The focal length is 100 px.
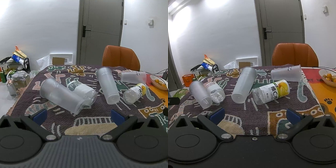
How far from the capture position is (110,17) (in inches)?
59.24

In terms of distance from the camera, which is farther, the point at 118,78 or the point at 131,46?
the point at 131,46

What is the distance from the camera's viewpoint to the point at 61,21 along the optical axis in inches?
57.59

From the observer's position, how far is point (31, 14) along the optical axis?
4.142 ft

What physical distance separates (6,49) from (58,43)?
47.34 inches

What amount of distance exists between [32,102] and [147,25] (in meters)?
1.540

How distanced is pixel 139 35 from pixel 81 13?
3.541ft

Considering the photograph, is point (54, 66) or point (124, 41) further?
point (124, 41)

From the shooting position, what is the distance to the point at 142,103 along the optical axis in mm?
374

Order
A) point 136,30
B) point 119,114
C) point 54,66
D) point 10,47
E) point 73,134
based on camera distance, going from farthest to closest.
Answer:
1. point 10,47
2. point 136,30
3. point 54,66
4. point 73,134
5. point 119,114

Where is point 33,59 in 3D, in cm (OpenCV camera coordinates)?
(-103.4, -51.2, 173.8)

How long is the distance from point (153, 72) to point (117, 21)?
1274 millimetres

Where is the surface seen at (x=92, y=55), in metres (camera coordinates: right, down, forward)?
(0.173, -0.567, 1.882)

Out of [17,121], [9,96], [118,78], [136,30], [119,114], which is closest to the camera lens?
[17,121]

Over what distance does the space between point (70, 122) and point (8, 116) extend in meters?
0.226

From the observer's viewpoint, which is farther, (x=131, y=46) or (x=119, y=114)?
(x=131, y=46)

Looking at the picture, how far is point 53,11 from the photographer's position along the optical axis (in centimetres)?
132.6

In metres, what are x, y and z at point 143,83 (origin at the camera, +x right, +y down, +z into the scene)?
(0.354, -0.004, 0.495)

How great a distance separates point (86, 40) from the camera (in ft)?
5.624

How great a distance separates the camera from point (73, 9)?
53.67 inches

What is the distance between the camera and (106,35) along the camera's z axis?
1.701m

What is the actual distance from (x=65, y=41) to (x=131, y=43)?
120.2cm

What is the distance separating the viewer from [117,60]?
38.36 inches
